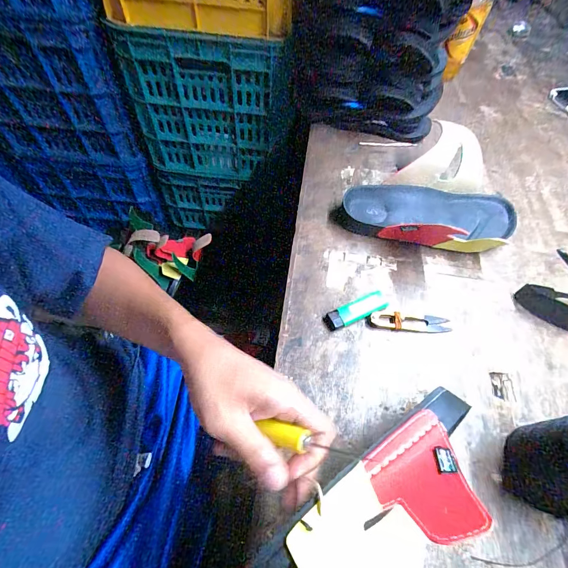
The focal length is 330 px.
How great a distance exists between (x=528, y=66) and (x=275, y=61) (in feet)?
1.94

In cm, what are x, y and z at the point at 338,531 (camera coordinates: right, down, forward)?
(3.4, 15.6, 20.6)

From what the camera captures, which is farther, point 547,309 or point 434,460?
point 547,309

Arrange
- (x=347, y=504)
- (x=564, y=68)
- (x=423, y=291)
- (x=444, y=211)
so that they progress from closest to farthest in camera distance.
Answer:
(x=347, y=504)
(x=423, y=291)
(x=444, y=211)
(x=564, y=68)

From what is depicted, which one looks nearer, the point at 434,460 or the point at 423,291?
the point at 434,460

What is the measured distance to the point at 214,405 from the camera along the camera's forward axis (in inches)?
9.29

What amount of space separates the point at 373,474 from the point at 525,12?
1.20 m

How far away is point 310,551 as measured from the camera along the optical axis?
0.20 metres

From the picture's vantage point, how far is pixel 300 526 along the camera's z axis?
20.8 centimetres

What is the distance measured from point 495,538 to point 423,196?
40.5 centimetres

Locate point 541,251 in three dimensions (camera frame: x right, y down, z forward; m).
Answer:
(0.374, -0.048, 0.472)

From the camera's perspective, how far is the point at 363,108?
0.55 meters

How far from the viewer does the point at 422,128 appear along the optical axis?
1.874ft

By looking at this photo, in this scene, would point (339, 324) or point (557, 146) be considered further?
point (557, 146)

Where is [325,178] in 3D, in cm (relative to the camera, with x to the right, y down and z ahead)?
(6.8, -17.2, 53.1)

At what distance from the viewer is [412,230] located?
1.399ft

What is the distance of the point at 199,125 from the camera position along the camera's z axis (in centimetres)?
70.5

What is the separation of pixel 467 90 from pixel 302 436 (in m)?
0.76

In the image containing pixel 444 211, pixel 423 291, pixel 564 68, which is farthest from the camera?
pixel 564 68

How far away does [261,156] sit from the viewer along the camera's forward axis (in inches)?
30.27

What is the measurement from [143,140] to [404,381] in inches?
28.38

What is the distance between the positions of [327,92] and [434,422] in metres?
0.52

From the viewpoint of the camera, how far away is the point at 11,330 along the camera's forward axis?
254 millimetres
